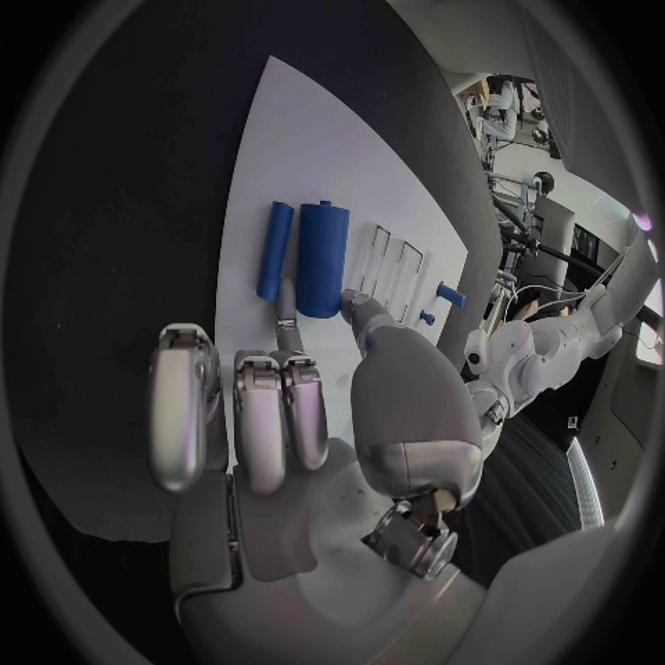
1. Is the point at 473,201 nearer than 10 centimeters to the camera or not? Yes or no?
No.
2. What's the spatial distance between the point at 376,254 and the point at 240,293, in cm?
I'd say 11.6 centimeters.
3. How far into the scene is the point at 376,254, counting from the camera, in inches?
Somewhere near 6.2 inches.
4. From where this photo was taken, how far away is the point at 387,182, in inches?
5.8 inches or so.
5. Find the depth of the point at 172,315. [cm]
10.2 centimeters or so.
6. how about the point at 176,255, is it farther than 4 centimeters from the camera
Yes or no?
Yes.
